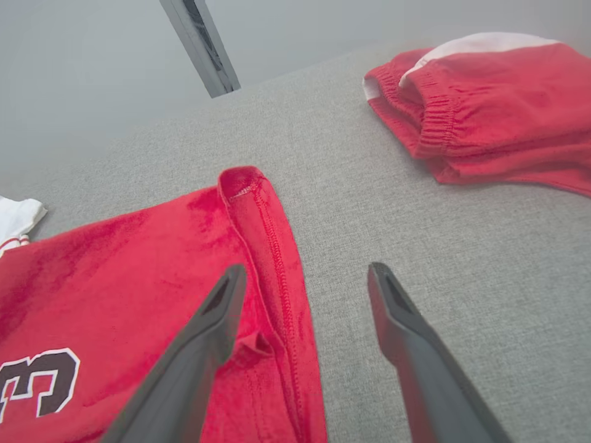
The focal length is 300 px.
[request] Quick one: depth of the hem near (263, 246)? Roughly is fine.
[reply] approximately 8 inches
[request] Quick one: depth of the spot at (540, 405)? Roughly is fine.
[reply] approximately 5 inches
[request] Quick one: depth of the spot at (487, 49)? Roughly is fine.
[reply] approximately 9 inches
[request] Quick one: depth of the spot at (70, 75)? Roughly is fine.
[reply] approximately 24 inches
